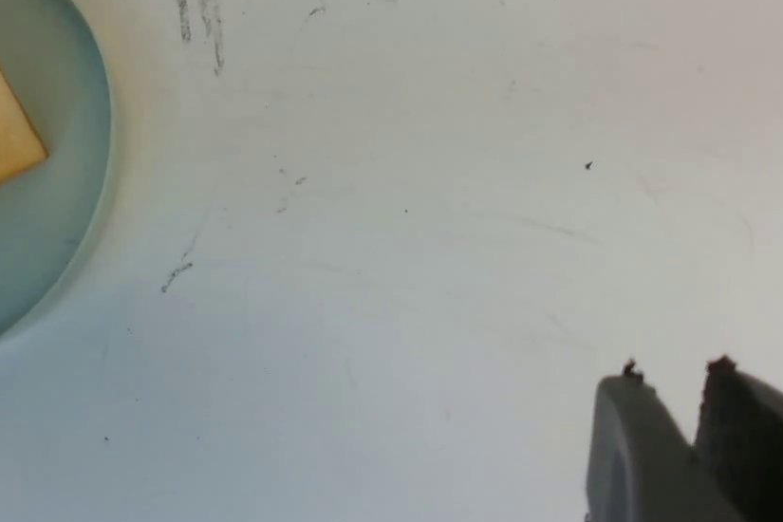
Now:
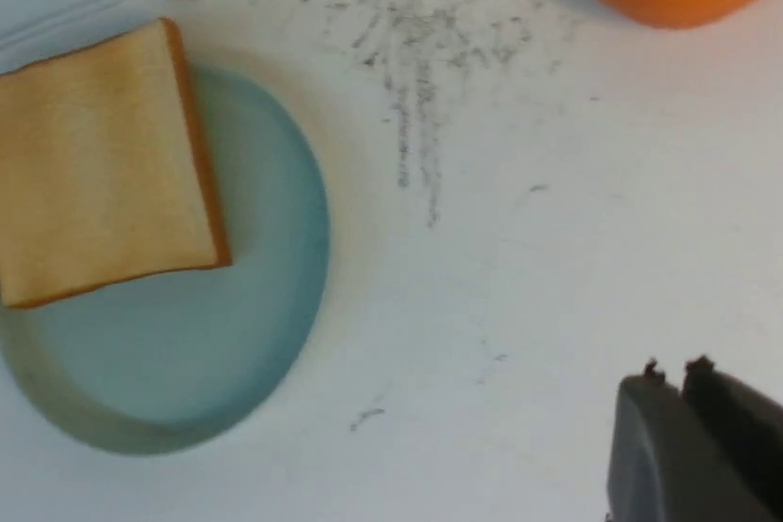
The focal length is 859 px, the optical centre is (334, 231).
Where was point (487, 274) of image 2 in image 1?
[279, 105]
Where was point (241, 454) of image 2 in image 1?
[52, 345]
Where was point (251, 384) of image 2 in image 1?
[52, 268]
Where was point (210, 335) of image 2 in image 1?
[4, 230]
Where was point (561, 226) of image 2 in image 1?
[344, 42]
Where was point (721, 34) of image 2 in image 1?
out of view
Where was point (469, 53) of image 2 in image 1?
out of view
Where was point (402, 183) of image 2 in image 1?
[186, 36]
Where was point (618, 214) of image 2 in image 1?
[396, 18]
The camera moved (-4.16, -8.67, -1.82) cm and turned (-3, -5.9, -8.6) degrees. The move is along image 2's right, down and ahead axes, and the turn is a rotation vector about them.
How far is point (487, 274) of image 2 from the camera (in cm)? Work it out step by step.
Same point in image 1: (279, 105)
Lens distortion: small
Without the rotation = (279, 105) rotated by (3, 5.9, 8.6) degrees = (390, 59)
Disparity in y = 59 - 274 = -215 px
Pixels from centre = 59 - 231 = -172 px
Depth = (focal length * move down - pixels from centre * move ahead) / disparity = (859 * (-8.67) - (-172) * (-1.82)) / (-215) = (-7447.53 - 313.04) / (-215) = -7760.57 / (-215) = 36.1 cm
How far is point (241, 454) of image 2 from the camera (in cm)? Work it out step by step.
Same point in image 1: (52, 345)
Lens distortion: small
Without the rotation = (52, 345) rotated by (3, 5.9, 8.6) degrees = (138, 262)
Disparity in y = 262 - 454 = -192 px
Pixels from centre = 262 - 231 = 31 px
Depth = (focal length * move down - pixels from centre * move ahead) / disparity = (859 * (-8.67) - 31 * (-1.82)) / (-192) = (-7447.53 - (-56.42)) / (-192) = -7391.11 / (-192) = 38.5 cm
